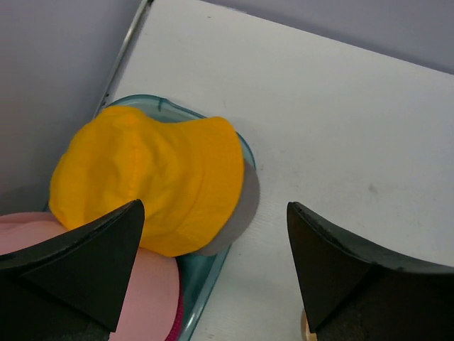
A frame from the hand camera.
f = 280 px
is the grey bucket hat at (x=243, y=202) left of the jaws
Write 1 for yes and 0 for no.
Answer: 0
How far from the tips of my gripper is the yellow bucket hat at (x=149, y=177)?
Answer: 5.7 inches
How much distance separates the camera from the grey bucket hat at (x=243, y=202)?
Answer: 13.9 inches
